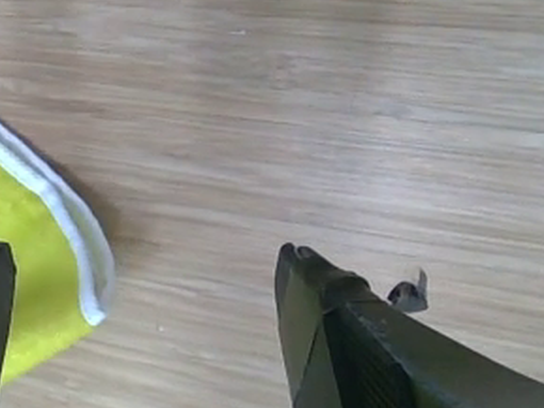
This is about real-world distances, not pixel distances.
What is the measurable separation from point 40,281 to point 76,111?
0.215ft

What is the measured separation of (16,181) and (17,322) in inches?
2.12

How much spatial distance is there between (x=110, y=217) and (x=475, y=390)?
7.95 inches

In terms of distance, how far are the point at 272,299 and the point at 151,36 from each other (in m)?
0.101

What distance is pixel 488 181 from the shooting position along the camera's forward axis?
0.751ft

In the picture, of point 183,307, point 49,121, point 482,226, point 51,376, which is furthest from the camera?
point 51,376

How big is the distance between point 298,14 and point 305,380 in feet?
0.410

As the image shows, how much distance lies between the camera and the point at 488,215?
0.234 metres

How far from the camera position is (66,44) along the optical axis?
0.241 meters

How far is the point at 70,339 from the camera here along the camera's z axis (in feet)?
0.889

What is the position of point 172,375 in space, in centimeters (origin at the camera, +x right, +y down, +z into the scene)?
(-4.0, 6.8, 29.2)

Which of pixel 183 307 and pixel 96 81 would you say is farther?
pixel 183 307

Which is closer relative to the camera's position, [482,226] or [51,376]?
[482,226]

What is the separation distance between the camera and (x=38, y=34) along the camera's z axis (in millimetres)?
242

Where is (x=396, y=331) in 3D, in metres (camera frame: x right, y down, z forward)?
(0.016, 0.017, 0.102)

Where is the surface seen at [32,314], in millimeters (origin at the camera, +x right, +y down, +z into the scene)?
(-89, 42, 268)

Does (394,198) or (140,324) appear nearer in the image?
(394,198)

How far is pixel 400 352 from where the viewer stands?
0.094 metres

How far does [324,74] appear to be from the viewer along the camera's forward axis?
8.89 inches

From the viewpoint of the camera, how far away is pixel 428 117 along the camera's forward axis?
22.5 centimetres

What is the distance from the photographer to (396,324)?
0.105m

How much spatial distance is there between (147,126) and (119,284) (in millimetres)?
68

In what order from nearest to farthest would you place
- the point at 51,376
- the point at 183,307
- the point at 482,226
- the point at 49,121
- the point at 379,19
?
the point at 379,19, the point at 482,226, the point at 49,121, the point at 183,307, the point at 51,376
